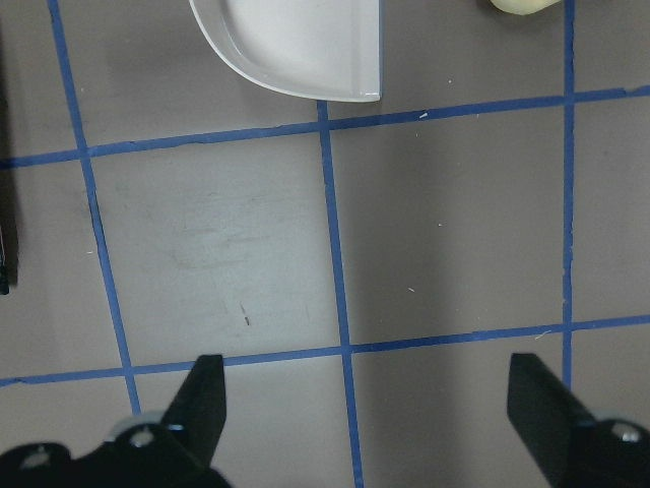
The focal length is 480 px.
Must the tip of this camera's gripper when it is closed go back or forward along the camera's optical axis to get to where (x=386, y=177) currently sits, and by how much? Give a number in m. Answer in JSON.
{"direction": "forward", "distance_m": 0.314}

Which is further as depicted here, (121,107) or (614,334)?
(614,334)

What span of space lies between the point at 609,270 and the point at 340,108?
0.33m

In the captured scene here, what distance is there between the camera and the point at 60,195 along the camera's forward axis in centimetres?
47.5

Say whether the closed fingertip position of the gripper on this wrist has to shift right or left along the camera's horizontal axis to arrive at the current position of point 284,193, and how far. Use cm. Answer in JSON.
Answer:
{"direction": "left", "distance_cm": 6.0}

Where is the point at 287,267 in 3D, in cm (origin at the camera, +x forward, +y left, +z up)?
(49.2, 4.7, -2.6)

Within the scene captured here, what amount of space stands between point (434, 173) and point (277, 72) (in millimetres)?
179

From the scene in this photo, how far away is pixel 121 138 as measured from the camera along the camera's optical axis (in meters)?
0.46

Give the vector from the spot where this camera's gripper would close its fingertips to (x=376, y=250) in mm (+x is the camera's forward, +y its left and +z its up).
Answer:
(330, -33, 31)

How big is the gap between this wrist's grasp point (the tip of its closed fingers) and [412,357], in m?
0.37

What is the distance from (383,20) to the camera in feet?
1.45

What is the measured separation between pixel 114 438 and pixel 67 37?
1.527ft

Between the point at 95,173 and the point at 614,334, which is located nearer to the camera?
the point at 95,173

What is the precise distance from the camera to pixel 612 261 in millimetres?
493

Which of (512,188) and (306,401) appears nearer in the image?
(512,188)

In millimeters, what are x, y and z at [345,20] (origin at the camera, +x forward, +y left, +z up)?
(438, -11, 204)

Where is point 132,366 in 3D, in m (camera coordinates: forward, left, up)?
(0.515, 0.218, -0.134)

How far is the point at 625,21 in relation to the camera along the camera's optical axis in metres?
0.44

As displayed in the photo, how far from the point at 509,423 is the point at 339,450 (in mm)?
193

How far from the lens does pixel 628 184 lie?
47.7 cm

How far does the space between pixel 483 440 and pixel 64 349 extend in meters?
0.47

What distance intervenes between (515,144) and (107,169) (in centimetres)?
40.4

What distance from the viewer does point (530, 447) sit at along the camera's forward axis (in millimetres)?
128

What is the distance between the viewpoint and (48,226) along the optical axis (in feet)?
1.58

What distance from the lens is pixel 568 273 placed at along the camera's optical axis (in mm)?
496
